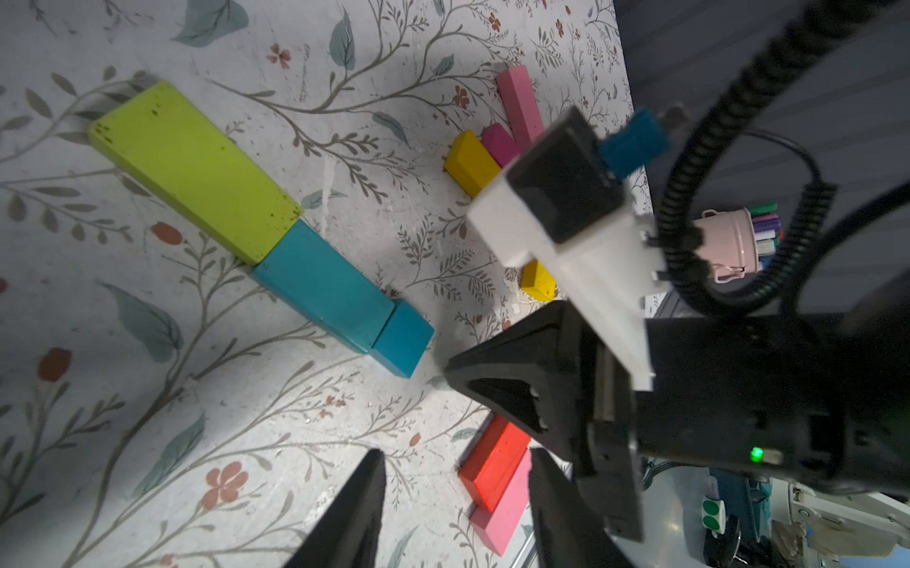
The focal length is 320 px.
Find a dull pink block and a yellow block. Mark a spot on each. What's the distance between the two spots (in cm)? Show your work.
Dull pink block: pixel (494, 525), depth ~ 20.7 cm
Yellow block: pixel (156, 137), depth ~ 10.9 cm
Offset across the image ~ 23.3 cm
Depth offset = 20.7 - 10.9 = 9.8 cm
Distance = sqrt(offset across the image**2 + depth offset**2) = sqrt(23.3**2 + 9.8**2) = 25.3 cm
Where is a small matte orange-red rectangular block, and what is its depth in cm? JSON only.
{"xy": [488, 470], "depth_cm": 20.8}
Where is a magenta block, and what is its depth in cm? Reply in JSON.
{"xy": [497, 140], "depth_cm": 24.0}
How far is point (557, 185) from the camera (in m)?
0.088
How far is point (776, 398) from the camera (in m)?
0.118
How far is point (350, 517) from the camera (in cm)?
6.8
